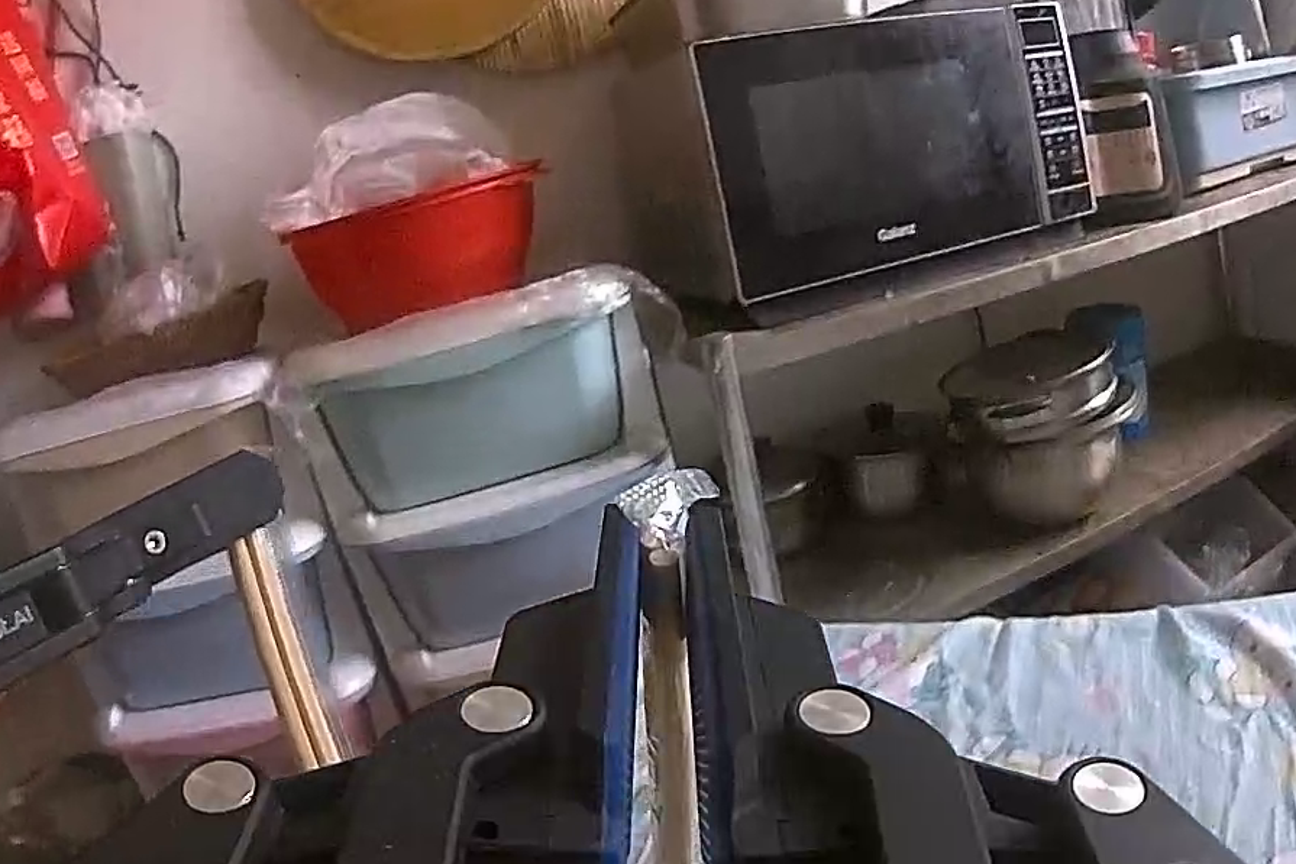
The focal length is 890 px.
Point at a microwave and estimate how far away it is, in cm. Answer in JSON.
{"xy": [792, 159], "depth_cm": 84.3}
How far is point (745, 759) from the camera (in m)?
0.078
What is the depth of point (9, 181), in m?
0.773
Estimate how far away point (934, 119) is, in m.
0.886
